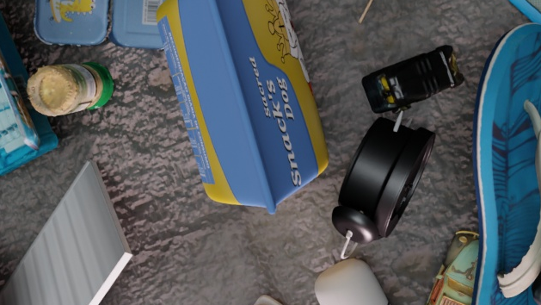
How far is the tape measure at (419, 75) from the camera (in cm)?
61.4
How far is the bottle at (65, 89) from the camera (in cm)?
64.5
